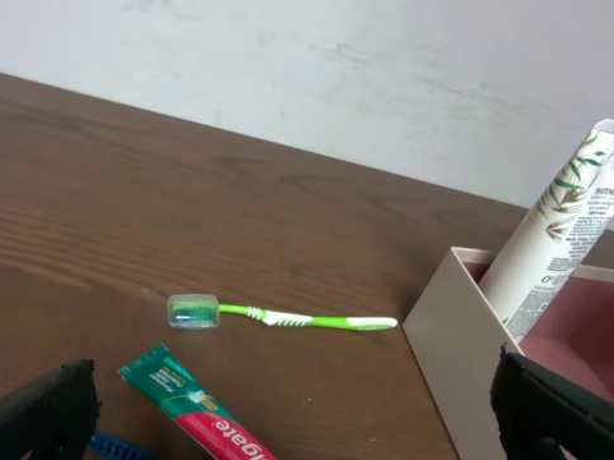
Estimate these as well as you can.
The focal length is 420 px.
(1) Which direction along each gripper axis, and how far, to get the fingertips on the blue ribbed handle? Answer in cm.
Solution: About 9.8 centimetres to the left, 12.9 centimetres down and 8.1 centimetres forward.
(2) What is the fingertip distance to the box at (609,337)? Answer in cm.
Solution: 40.3 centimetres from the fingertips.
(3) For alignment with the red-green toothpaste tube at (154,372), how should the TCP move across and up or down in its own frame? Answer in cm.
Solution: In the gripper's own frame, pointing the fingers straight at the red-green toothpaste tube at (154,372) calls for a shift of 8.3 centimetres to the left and 12.0 centimetres down.
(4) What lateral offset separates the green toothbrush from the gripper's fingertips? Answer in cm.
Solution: Around 6.8 centimetres to the left.
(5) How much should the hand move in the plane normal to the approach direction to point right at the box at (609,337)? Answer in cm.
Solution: Aligning the claw with the box at (609,337) in the gripper's own frame takes 28.9 centimetres to the right and 17.6 centimetres down.
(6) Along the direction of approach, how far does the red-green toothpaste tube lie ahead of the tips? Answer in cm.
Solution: Roughly 12.2 centimetres.
